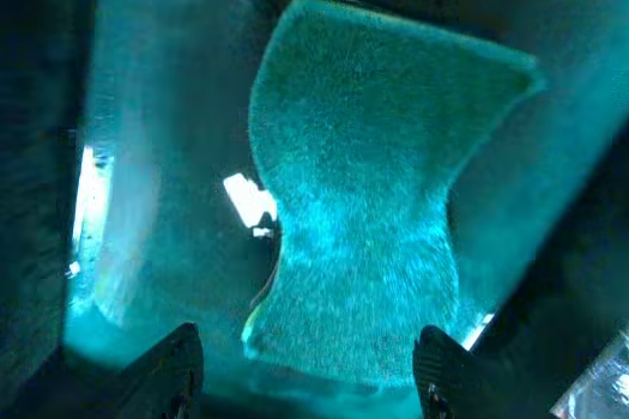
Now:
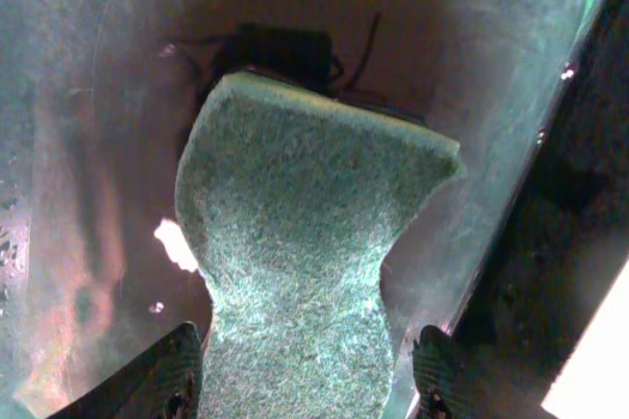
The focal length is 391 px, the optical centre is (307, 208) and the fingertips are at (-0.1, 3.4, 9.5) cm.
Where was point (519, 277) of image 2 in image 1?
[601, 230]
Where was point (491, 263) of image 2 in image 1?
[568, 219]
